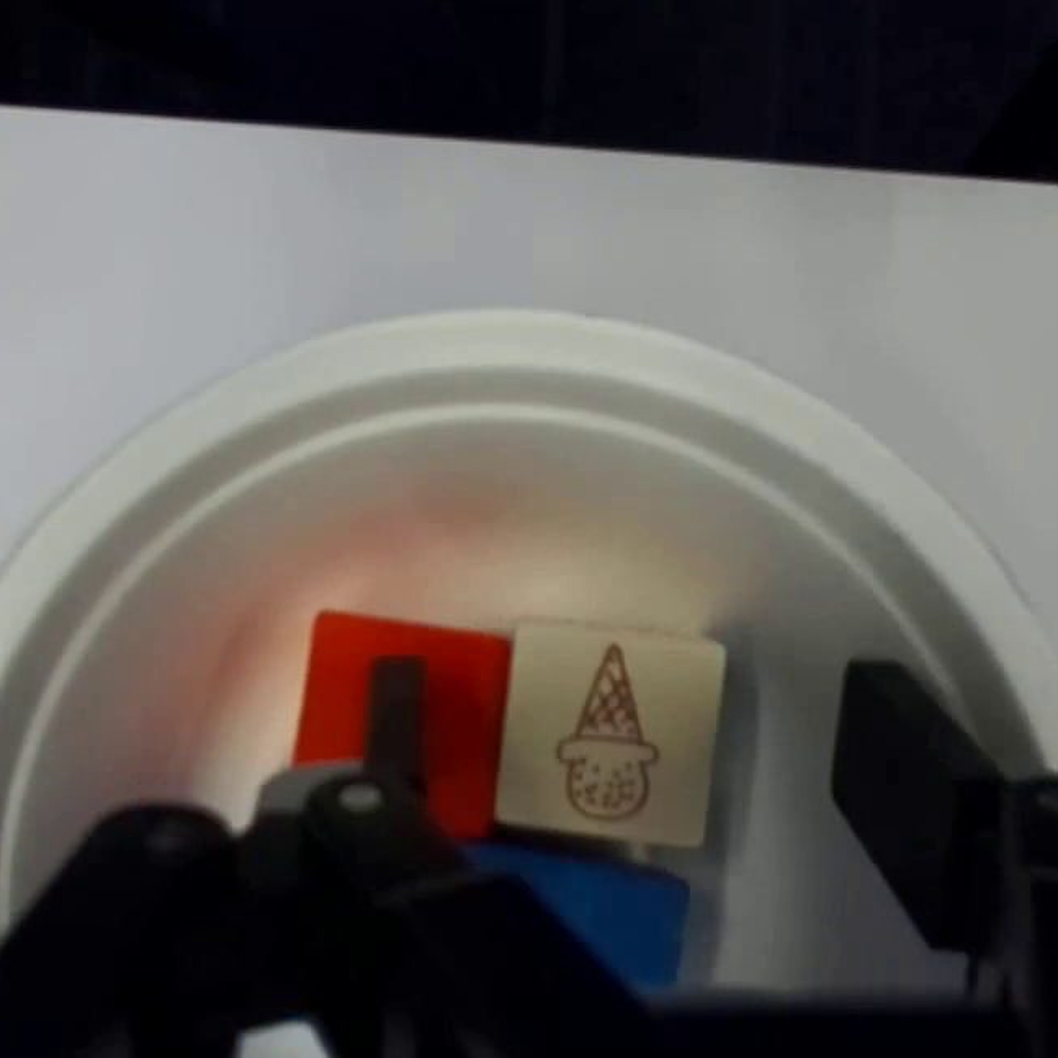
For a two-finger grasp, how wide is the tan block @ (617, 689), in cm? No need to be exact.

3 cm

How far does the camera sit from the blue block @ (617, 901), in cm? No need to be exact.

18 cm

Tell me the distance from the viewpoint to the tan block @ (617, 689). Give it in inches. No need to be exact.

7 in

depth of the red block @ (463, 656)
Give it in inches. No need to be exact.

7 in

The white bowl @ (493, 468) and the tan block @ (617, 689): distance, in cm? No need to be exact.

4 cm

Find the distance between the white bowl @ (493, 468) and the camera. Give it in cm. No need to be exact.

18 cm

